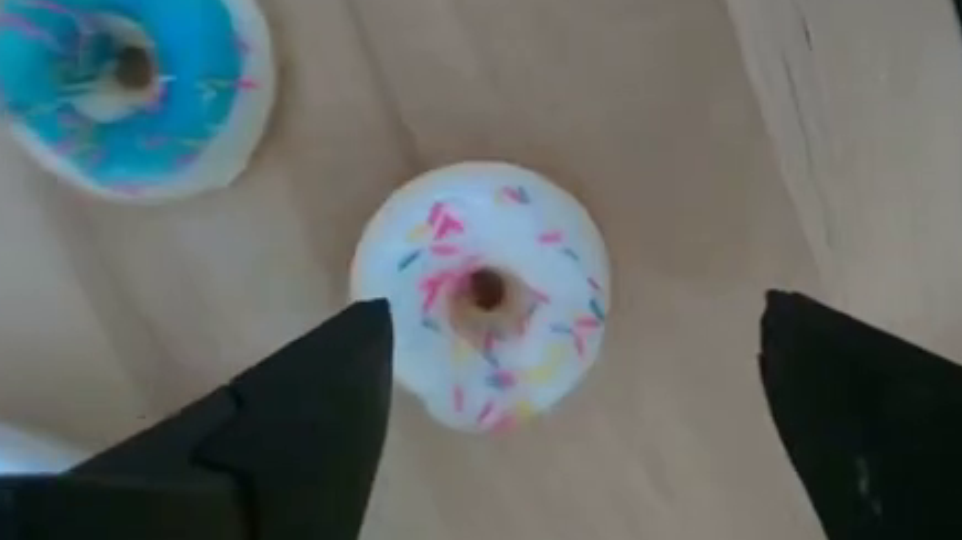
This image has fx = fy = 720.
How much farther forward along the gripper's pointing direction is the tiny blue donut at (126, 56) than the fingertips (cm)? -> The fingertips would draw level with the tiny blue donut at (126, 56) after a forward move of 3.2 centimeters.
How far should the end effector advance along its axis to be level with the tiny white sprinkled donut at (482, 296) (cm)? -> The gripper's remaining advance to be level with the tiny white sprinkled donut at (482, 296) is 2.2 centimeters.
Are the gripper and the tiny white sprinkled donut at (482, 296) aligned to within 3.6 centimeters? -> yes
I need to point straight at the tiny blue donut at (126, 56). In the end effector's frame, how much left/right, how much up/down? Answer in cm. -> Aligning the claw with the tiny blue donut at (126, 56) in the gripper's frame takes 7.9 centimeters to the left and 3.4 centimeters up.
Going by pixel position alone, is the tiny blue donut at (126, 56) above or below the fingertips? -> In the photo, the tiny blue donut at (126, 56) is above the fingertips.
